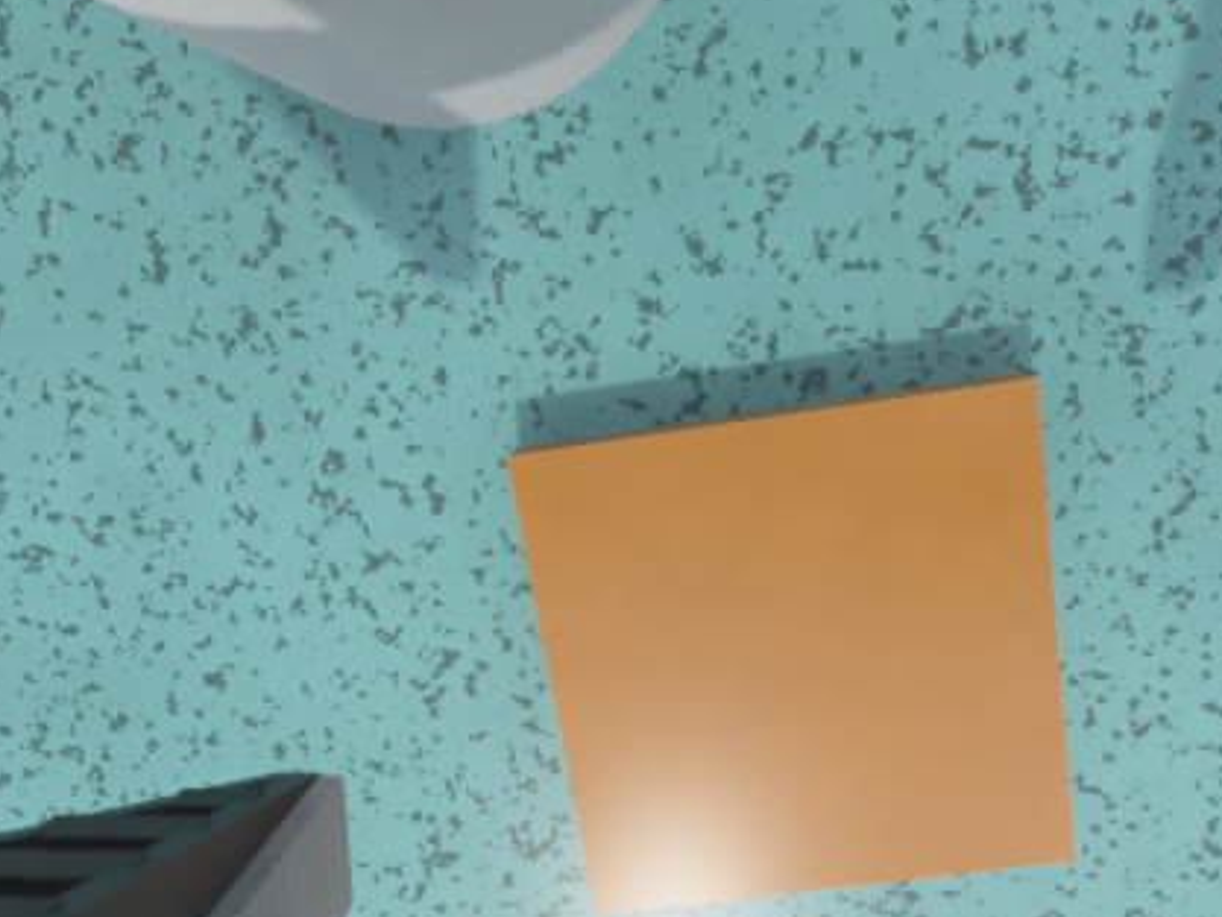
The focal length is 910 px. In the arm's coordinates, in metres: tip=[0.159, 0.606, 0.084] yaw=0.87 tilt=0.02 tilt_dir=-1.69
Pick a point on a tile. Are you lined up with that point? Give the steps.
Tile: at (804, 643)
Going straight down, the gripper lands at: (770, 635)
Gap right in the picture ≈ 0.005 m
Gap up in the picture ≈ -0.001 m
Picture right, in the arm's axes = (cos(yaw), sin(yaw)) = (cos(0.87), sin(0.87)) = (0.645, 0.764)
Picture up, in the arm's axes = (-sin(yaw), cos(yaw)) = (-0.764, 0.645)
Move = gap right × picture right + gap up × picture up = 0.005 × (0.645, 0.764) + (-0.001) × (-0.764, 0.645) = (0.004, 0.003) m
Target = tip + move = (0.159, 0.606) + (0.004, 0.003) = (0.163, 0.609) m
Length of the move = √(0.004² + 0.003²) = 0.005 m
Lined up (within 0.02 m)? 0.005 < 0.02, so yes
